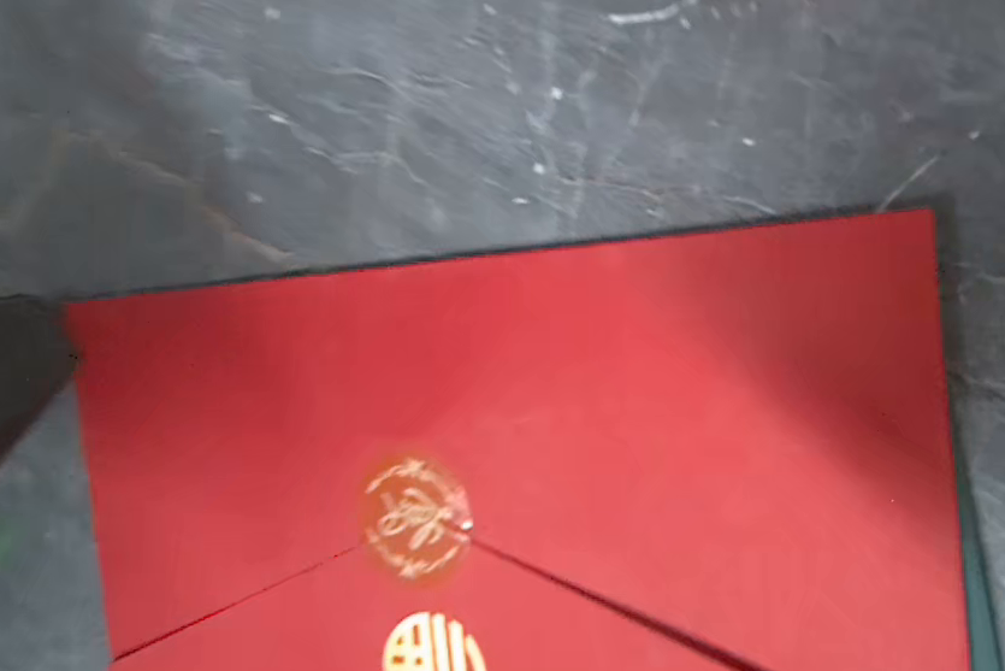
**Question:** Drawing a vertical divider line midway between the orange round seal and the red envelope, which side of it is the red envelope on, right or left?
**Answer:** right

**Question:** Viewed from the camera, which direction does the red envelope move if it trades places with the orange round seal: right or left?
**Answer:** left

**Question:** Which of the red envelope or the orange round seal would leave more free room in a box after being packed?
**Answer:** the orange round seal

